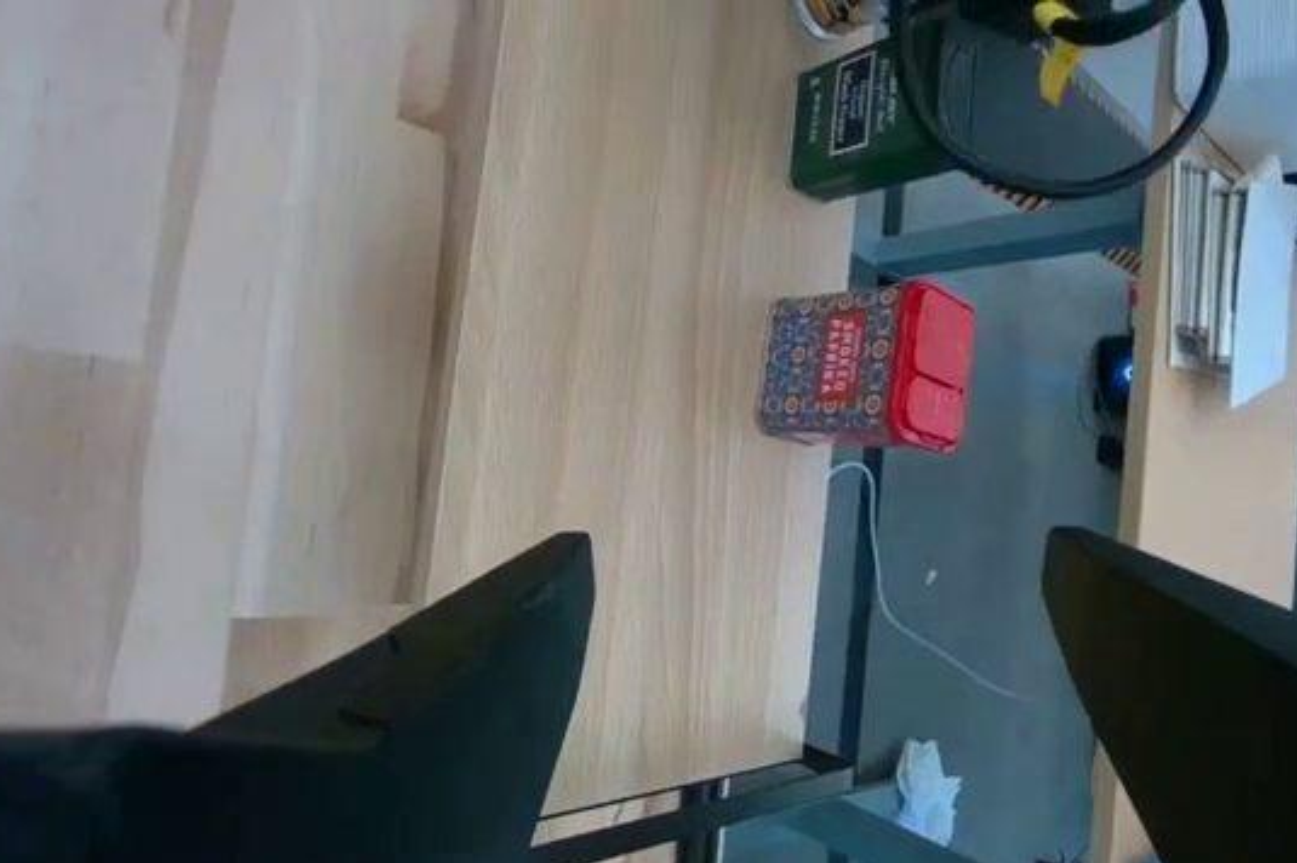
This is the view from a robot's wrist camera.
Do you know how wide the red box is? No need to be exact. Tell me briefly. The red box: about 63 millimetres.
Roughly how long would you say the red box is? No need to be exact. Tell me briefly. close to 91 millimetres
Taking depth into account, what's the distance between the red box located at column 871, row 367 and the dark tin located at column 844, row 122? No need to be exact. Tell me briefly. Looks like 117 millimetres.
